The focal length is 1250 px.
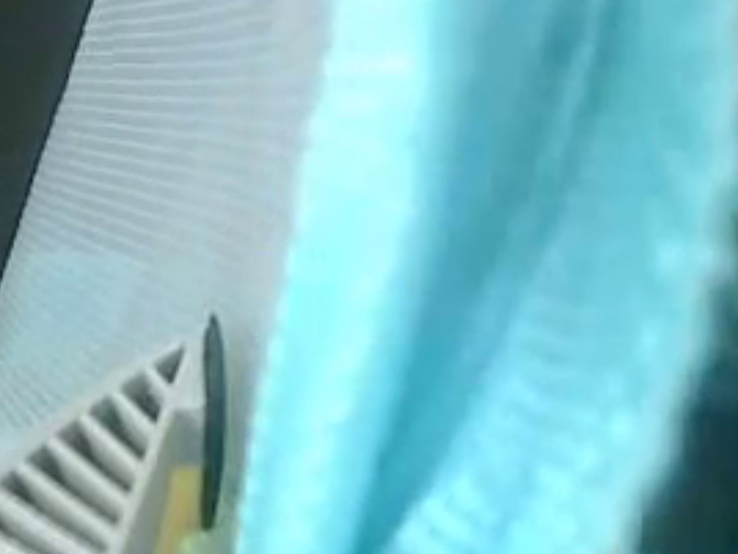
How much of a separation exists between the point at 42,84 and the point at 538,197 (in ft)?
0.84

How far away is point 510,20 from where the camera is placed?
0.09 metres

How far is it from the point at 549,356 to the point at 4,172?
9.78 inches

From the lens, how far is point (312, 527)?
9.1 cm

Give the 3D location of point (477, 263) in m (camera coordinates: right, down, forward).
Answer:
(0.008, -0.001, 0.093)

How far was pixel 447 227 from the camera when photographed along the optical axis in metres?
0.09

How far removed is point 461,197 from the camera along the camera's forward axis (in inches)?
3.62

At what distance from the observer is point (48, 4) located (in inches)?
13.52

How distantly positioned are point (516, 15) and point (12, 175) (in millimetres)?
242

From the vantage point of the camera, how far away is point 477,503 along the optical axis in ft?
0.30

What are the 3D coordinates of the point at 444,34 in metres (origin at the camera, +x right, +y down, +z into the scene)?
(0.006, -0.018, 0.090)

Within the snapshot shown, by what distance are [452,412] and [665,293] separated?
0.02m

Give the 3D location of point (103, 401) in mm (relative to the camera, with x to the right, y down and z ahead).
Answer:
(-24, 11, 116)

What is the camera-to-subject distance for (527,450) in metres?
0.09

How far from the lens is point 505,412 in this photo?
9.2 cm

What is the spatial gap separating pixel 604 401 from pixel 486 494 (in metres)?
0.01

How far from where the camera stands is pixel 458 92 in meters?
0.09
